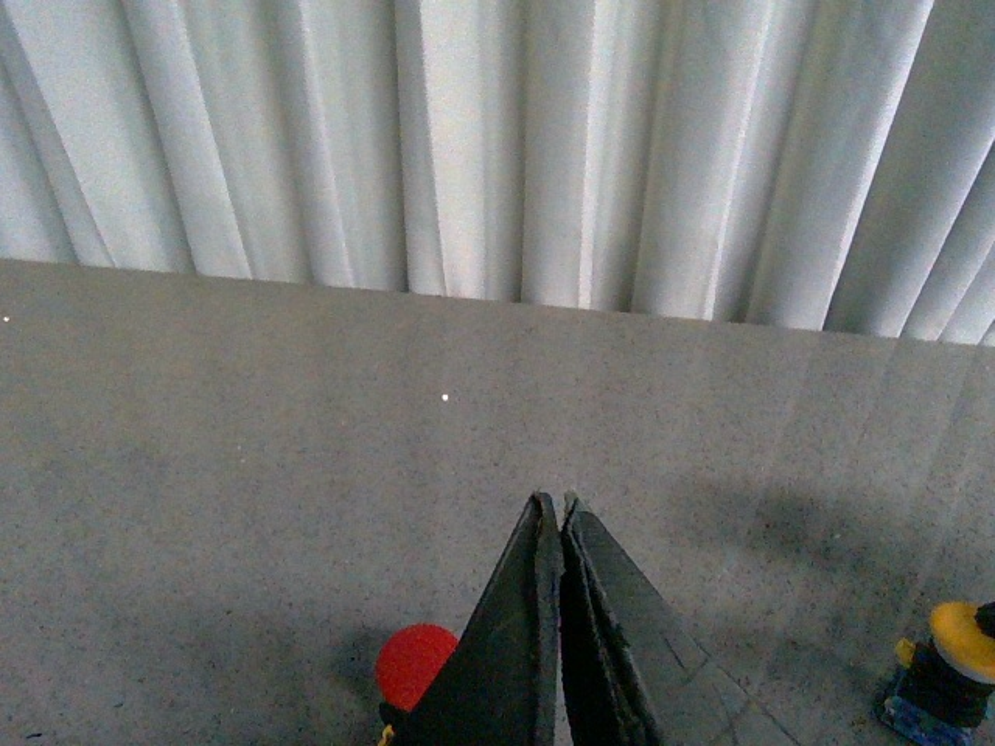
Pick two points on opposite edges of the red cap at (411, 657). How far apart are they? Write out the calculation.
Actual size ≈ 3.6 cm
Edge pixels: (384, 698), (434, 625)
Apparent size = √((434 − 384)² + (698 − 625)²) = 88 px
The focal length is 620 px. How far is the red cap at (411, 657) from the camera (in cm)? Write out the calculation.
Depth = focal length × actual size ÷ apparent size = 620 × 3.6 ÷ 88 = 25.4 cm
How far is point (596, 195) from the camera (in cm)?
65.3
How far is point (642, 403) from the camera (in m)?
0.559
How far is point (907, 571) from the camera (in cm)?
39.6
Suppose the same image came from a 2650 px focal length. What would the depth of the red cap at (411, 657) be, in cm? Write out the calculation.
Depth = focal length × actual size ÷ apparent size = 2650 × 3.6 ÷ 88 = 108.4 cm
